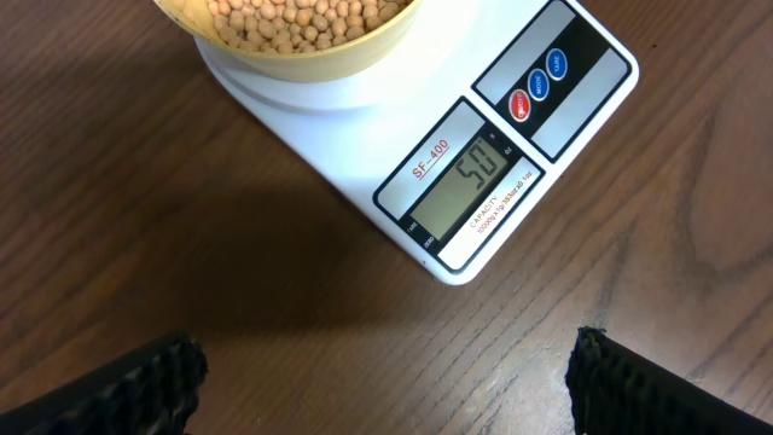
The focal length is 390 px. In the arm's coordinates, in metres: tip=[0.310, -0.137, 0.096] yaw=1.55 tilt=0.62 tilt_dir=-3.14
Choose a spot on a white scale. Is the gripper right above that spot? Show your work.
White scale: pixel (443, 134)
Going straight down, the gripper lands at: (390, 321)
Error right in the picture ~ 0.024 m
Error up in the picture ~ 0.086 m
Picture right, in the arm's axes = (cos(yaw), sin(yaw)) = (cos(1.55), sin(1.55)) = (0.021, 1.000)
Picture up, in the arm's axes = (-sin(yaw), cos(yaw)) = (-1.000, 0.021)
Move = error right * picture right + error up * picture up = 0.024 * (0.021, 1.000) + 0.086 * (-1.000, 0.021) = (-0.085, 0.026) m
Target = tip + move = (0.310, -0.137) + (-0.085, 0.026) = (0.225, -0.111) m
Distance to move = sqrt((-0.085)**2 + 0.026**2) = 0.089 m
Lined up (within 0.02 m)? 0.089 >= 0.02, so no
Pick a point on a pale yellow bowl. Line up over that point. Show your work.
Pale yellow bowl: pixel (331, 64)
Going straight down, the gripper lands at: (390, 321)
Error right in the picture ~ -0.023 m
Error up in the picture ~ 0.099 m
Picture right, in the arm's axes = (cos(yaw), sin(yaw)) = (cos(1.55), sin(1.55)) = (0.021, 1.000)
Picture up, in the arm's axes = (-sin(yaw), cos(yaw)) = (-1.000, 0.021)
Move = error right * picture right + error up * picture up = -0.023 * (0.021, 1.000) + 0.099 * (-1.000, 0.021) = (-0.099, -0.021) m
Target = tip + move = (0.310, -0.137) + (-0.099, -0.021) = (0.211, -0.158) m
Distance to move = sqrt((-0.099)**2 + (-0.021)**2) = 0.101 m
Lined up before moving (within 0.02 m)? 0.101 >= 0.02, so no
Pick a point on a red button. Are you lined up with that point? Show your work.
Red button: pixel (519, 98)
Going straight down, the gripper lands at: (390, 321)
Error right in the picture ~ 0.062 m
Error up in the picture ~ 0.106 m
Picture right, in the arm's axes = (cos(yaw), sin(yaw)) = (cos(1.55), sin(1.55)) = (0.021, 1.000)
Picture up, in the arm's axes = (-sin(yaw), cos(yaw)) = (-1.000, 0.021)
Move = error right * picture right + error up * picture up = 0.062 * (0.021, 1.000) + 0.106 * (-1.000, 0.021) = (-0.105, 0.064) m
Target = tip + move = (0.310, -0.137) + (-0.105, 0.064) = (0.205, -0.073) m
Distance to move = sqrt((-0.105)**2 + 0.064**2) = 0.123 m
Lined up (within 0.02 m)? 0.123 >= 0.02, so no
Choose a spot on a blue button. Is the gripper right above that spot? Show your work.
Blue button: pixel (557, 62)
Going straight down, the gripper lands at: (390, 321)
Error right in the picture ~ 0.081 m
Error up in the picture ~ 0.126 m
Picture right, in the arm's axes = (cos(yaw), sin(yaw)) = (cos(1.55), sin(1.55)) = (0.021, 1.000)
Picture up, in the arm's axes = (-sin(yaw), cos(yaw)) = (-1.000, 0.021)
Move = error right * picture right + error up * picture up = 0.081 * (0.021, 1.000) + 0.126 * (-1.000, 0.021) = (-0.124, 0.084) m
Target = tip + move = (0.310, -0.137) + (-0.124, 0.084) = (0.186, -0.053) m
Distance to move = sqrt((-0.124)**2 + 0.084**2) = 0.150 m
Lined up (within 0.02 m)? 0.150 >= 0.02, so no
